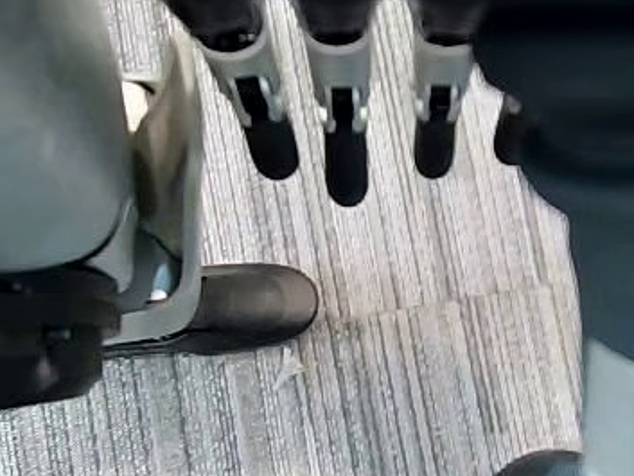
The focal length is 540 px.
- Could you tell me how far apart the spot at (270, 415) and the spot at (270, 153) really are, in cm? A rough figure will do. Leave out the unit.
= 30
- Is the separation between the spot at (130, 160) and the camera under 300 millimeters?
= Yep.
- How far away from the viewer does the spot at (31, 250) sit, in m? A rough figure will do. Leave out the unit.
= 0.10
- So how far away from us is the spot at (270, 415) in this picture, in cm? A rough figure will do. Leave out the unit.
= 42
